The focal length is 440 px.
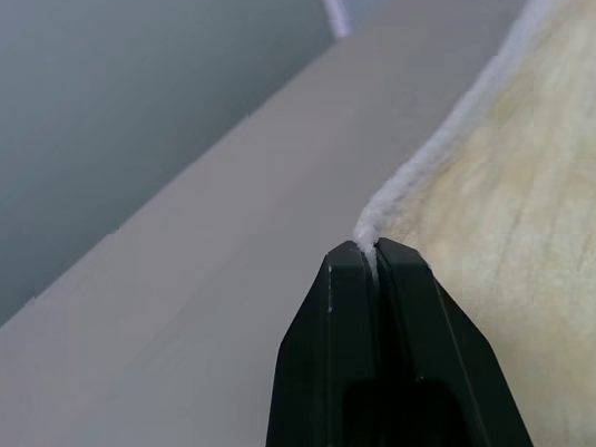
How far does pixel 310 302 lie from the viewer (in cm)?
7.5

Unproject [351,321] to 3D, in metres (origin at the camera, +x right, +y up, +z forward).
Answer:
(0.008, -0.015, 0.067)

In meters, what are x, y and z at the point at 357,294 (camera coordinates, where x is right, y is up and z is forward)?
(0.010, -0.012, 0.072)

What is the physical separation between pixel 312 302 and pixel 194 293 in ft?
0.910

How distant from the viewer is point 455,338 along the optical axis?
0.065 m

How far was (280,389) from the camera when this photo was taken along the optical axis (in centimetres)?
6.2

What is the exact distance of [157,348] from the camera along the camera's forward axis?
311 millimetres

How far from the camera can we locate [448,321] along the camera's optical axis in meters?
0.068

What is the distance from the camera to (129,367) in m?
0.310

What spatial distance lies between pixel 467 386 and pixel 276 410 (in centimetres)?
2.6

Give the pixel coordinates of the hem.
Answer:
(378, 215)

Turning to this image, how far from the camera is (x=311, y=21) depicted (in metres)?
0.800

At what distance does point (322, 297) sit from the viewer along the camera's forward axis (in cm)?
7.3
